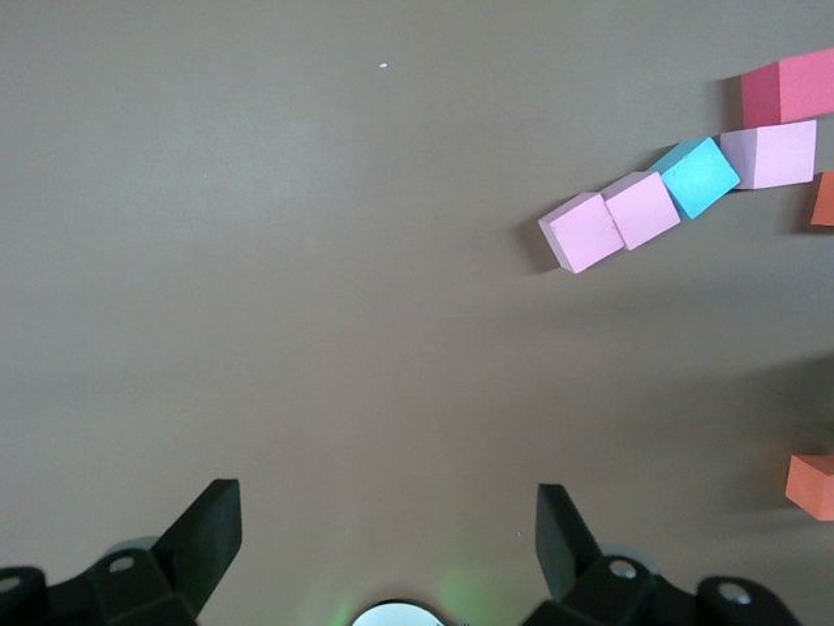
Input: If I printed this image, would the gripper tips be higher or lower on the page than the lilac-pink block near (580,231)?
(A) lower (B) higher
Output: A
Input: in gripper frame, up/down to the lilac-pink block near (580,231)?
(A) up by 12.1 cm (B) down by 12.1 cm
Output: A
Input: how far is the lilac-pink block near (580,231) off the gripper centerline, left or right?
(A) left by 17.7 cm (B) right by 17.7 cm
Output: B
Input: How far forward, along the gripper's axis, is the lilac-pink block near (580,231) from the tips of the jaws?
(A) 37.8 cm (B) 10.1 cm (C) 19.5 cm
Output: A
